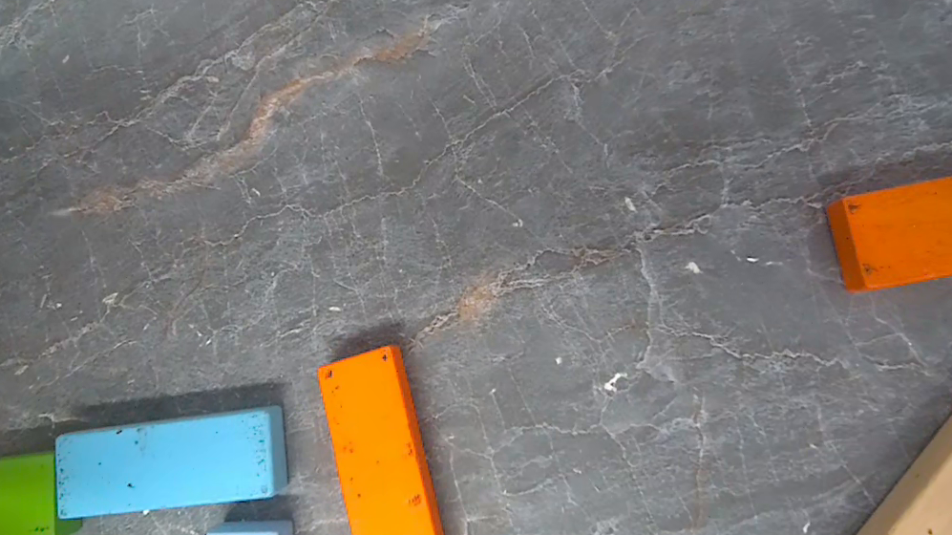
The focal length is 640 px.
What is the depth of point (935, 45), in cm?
22.6
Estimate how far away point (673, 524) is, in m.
0.217
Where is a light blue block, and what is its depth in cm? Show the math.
Position in the image: (210, 460)
Edge pixels: (57, 479), (284, 450)
Apparent span = √((284 − 57)² + (479 − 450)²) = 229 px
True span ≈ 9.0 cm
Distance from the camera = focal length × true span ÷ apparent span = 640 × 9.0 ÷ 229 = 25.2 cm
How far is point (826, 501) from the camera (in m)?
0.210
